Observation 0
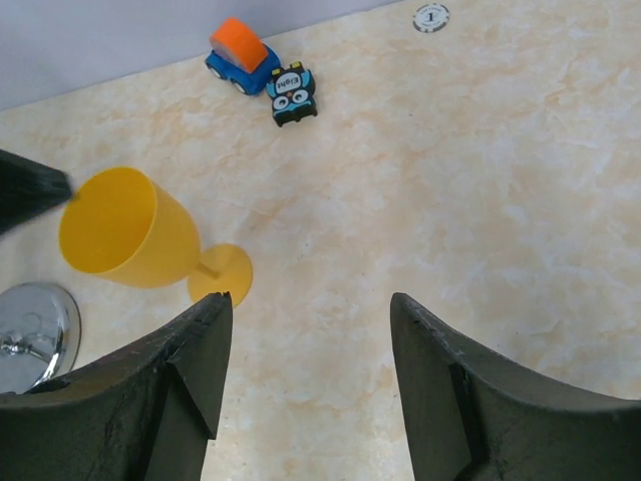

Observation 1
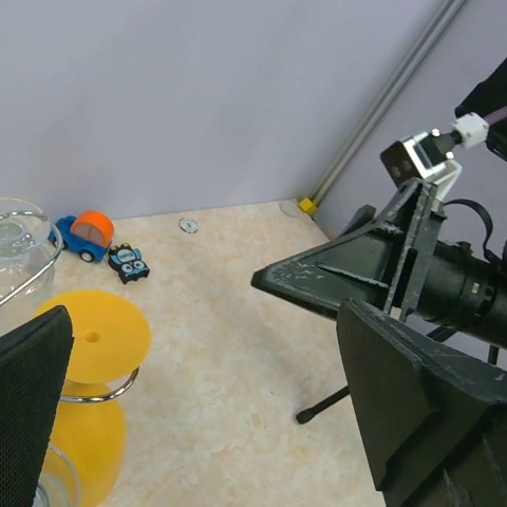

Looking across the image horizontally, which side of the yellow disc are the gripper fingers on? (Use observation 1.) right
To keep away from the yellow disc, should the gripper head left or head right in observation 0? right
